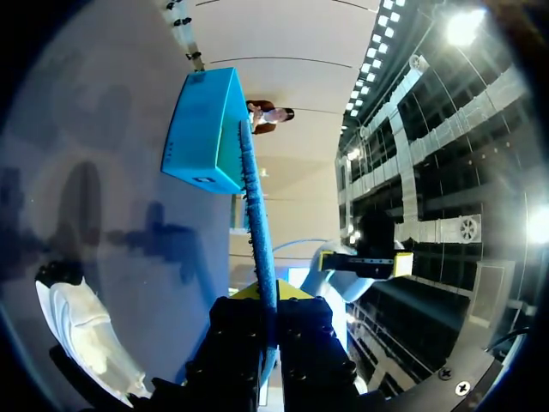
- The spot at pixel 339,130 is further than the spot at pixel 311,89 by how much (meters)? Return JSON.
- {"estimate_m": 0.54}
- If I'm looking through this camera, how far away is the spot at pixel 294,253 (meters)? Return JSON.
- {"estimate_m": 2.34}
- What depth would a depth sensor at the camera report for the spot at pixel 406,314 (meters)? Return JSON.
- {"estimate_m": 3.12}
- Please determine how far apart the spot at pixel 294,253 and the spot at pixel 160,251 are. Give it in meters. Return JSON.
- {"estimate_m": 2.10}
- Which sits further from the lens, the spot at pixel 160,251 or the spot at pixel 291,110? Return JSON.
- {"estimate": "spot at pixel 291,110"}
- How far does the spot at pixel 305,83 lie from the point of view of this shot (meters)? Return JSON.
- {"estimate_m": 1.69}
